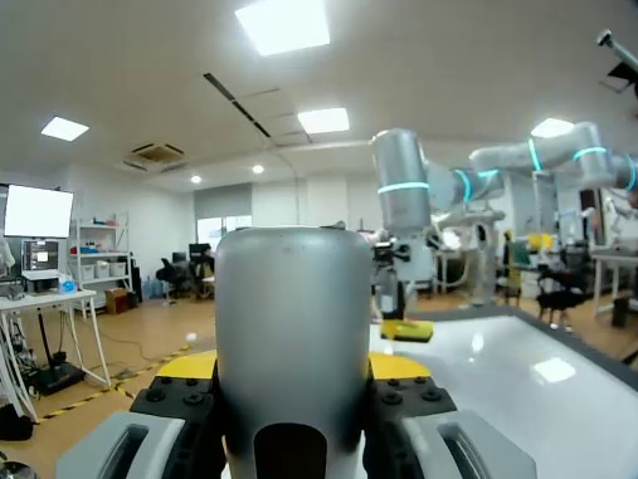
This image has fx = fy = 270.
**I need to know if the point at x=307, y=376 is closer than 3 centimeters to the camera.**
no

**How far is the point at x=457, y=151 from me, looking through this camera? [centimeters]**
408.9

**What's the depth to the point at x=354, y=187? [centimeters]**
502.0

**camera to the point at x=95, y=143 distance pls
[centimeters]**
266.0

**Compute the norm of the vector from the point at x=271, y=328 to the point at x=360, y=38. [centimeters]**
240.4

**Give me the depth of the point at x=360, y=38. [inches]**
68.2

